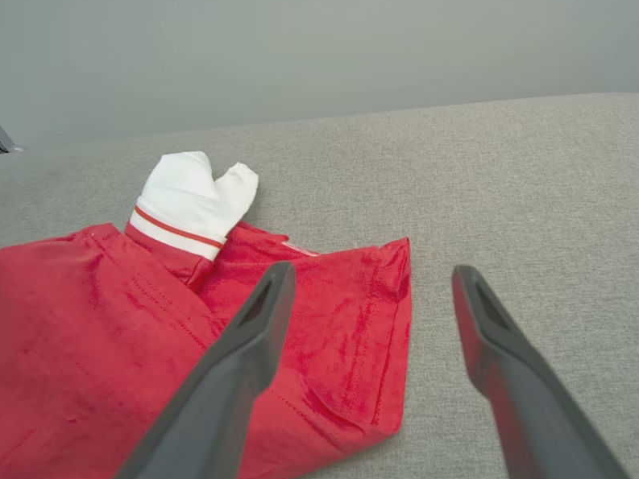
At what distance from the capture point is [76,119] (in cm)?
74.9

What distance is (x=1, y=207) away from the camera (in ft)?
1.299

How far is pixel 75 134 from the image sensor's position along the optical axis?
77.2 cm

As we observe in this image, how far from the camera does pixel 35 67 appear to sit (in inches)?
26.91

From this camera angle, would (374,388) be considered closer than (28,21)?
Yes

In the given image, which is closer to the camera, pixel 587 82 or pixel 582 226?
pixel 582 226

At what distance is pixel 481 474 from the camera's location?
0.171 m

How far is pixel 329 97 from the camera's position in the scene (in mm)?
641

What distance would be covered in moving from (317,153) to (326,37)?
0.959 feet

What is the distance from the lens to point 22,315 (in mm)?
208

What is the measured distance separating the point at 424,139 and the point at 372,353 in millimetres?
232

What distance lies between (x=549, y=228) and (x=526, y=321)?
0.268 ft

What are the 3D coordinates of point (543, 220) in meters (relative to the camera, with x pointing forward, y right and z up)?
(0.264, 0.158, 0.014)

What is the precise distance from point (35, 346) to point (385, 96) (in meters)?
0.563

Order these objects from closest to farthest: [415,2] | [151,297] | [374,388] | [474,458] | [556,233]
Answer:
[474,458] < [374,388] < [151,297] < [556,233] < [415,2]

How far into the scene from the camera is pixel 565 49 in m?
0.536

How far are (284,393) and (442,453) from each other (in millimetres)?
79

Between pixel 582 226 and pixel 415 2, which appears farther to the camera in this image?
pixel 415 2

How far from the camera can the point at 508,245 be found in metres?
0.253

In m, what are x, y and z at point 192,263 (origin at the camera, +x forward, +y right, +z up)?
(0.247, -0.076, -0.015)

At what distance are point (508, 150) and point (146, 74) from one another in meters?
0.585

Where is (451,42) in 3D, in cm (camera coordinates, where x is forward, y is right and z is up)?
(55.3, 19.1, 28.6)

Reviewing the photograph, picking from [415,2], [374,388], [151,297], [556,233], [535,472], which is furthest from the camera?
[415,2]
